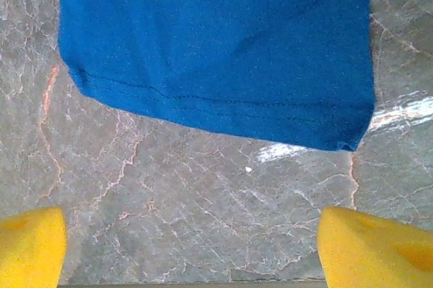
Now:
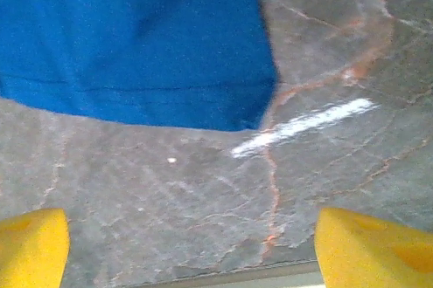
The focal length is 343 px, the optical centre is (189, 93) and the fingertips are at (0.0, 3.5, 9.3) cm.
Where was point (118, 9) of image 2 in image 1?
[221, 25]
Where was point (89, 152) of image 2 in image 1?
[162, 153]
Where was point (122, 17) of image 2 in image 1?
[223, 34]
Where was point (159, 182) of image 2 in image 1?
[231, 189]
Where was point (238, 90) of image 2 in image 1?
[333, 112]
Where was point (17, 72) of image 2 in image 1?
[105, 73]
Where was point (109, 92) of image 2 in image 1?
[196, 100]
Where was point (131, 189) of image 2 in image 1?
[200, 192]
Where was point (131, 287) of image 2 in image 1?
[181, 284]
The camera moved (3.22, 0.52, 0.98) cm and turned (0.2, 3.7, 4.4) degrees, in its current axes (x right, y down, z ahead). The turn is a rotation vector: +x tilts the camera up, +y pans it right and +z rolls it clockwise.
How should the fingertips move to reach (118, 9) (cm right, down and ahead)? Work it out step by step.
Match in image 1: (221, 25)
Lens distortion: small
Corrected for the turn = (221, 25) rotated by (-0.2, -3.7, -4.4) degrees = (194, 25)
Shift in x = 194 - 118 = 76 px
Pixels from centre = 194 - 189 = 5 px
Depth = (focal length × move right - pixels from centre × move ahead) / shift = (343 × 3.22 - 5 × 0.98) / 76 = (1104.46 - 4.9) / 76 = 1099.56 / 76 = 14.5 cm
Right of the camera = (x - centre x) × depth / focal length = (118 - 189) × 14.5 / 343 = -3.0 cm
Down from the camera = (y - centre y) × depth / focal length = (9 - 93) × 14.5 / 343 = -3.6 cm
Offset = (right, down, depth) - fingertips = (-3.0, -3.6, 14.5) - (0.0, 3.5, 9.3) = (-3.0, -7.1, 5.2) cm
Would the fingertips close on that exact spot? no
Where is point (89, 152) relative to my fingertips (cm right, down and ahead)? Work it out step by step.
Match in image 1: (162, 153)
Lens distortion: small
Corrected for the turn = (162, 153) rotated by (-0.2, -3.7, -4.4) degrees = (144, 157)
Shift in x = 144 - 89 = 55 px
Pixels from centre = 144 - 189 = -45 px
Depth = (focal length × move right - pixels from centre × move ahead) / shift = (343 × 3.22 - (-45) × 0.98) / 55 = (1104.46 - (-44.1)) / 55 = 1148.56 / 55 = 20.9 cm
Right of the camera = (x - centre x) × depth / focal length = (89 - 189) × 20.9 / 343 = -6.1 cm
Down from the camera = (y - centre y) × depth / focal length = (152 - 93) × 20.9 / 343 = 3.6 cm
Offset = (right, down, depth) - fingertips = (-6.1, 3.6, 20.9) - (0.0, 3.5, 9.3) = (-6.1, 0.1, 11.6) cm
Would the fingertips close on that exact spot? no
